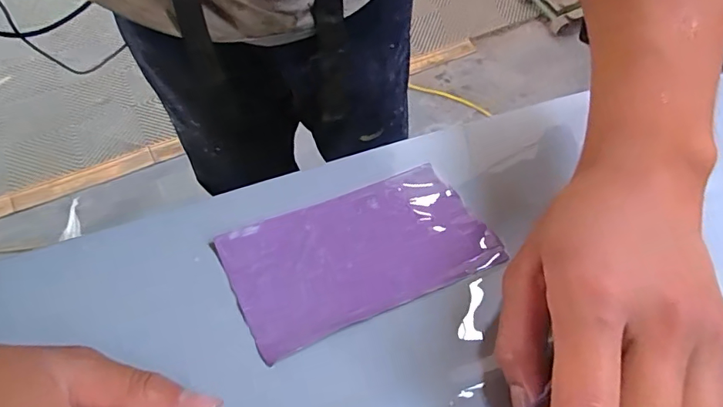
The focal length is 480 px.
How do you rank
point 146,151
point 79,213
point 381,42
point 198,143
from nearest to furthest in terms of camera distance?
1. point 381,42
2. point 198,143
3. point 79,213
4. point 146,151

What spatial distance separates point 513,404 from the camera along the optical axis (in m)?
0.194

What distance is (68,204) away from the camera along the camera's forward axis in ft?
4.381

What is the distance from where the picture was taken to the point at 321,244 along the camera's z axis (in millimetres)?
263

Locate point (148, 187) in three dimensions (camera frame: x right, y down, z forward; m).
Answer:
(-0.639, -0.047, 1.446)

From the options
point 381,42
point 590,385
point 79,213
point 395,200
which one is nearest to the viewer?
point 590,385

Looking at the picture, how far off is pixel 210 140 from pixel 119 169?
896 millimetres

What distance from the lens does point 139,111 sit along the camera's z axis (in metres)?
1.526

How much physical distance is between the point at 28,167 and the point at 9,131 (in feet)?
0.575

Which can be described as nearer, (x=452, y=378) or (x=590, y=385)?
(x=590, y=385)

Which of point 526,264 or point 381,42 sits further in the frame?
point 381,42

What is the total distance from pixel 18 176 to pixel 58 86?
34.1 cm

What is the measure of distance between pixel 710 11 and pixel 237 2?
16.67 inches

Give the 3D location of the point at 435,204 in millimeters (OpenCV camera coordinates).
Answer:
(44, 1, 290)

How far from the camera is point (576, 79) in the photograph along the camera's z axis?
1.690 m

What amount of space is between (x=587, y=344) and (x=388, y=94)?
21.88 inches

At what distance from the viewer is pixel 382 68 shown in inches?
25.36

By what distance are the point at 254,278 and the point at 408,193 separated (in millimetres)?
106

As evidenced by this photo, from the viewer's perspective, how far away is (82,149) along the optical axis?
1456 mm

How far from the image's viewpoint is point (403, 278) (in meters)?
0.251

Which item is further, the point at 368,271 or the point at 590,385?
the point at 368,271

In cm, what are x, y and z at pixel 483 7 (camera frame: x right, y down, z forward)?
(49.5, -79.4, 195.1)

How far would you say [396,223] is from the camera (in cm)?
27.8
